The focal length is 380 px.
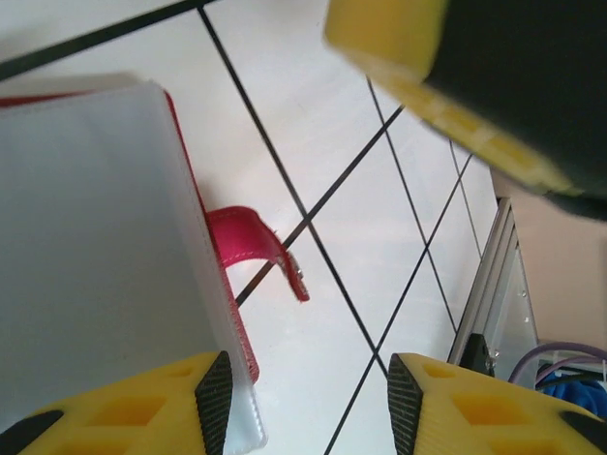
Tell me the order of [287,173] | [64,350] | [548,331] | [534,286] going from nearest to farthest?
[64,350]
[287,173]
[534,286]
[548,331]

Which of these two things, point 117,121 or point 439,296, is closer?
point 117,121

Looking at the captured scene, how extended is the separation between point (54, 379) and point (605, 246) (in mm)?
581

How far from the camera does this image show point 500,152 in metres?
0.074

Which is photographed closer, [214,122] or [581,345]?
[214,122]

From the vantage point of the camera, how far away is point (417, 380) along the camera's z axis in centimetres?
7.3

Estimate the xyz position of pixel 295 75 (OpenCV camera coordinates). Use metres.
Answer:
(-0.004, -0.072, 0.182)

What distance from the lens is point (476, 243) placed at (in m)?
0.387

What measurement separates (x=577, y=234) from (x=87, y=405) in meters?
0.568

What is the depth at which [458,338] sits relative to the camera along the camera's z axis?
340 mm

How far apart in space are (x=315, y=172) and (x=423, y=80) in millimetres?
128

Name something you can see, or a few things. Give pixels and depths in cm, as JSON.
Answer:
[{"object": "card holder", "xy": [93, 239], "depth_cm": 10.4}, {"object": "red strap", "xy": [256, 246], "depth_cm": 13.7}]

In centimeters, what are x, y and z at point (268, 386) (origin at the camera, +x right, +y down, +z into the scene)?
(-1.5, 6.8, 16.2)

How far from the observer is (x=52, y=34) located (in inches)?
4.12

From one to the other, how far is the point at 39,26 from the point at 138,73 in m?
0.028

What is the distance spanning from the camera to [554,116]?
2.16 inches

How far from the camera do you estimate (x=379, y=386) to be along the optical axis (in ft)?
0.762

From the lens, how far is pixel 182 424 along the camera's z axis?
62 mm
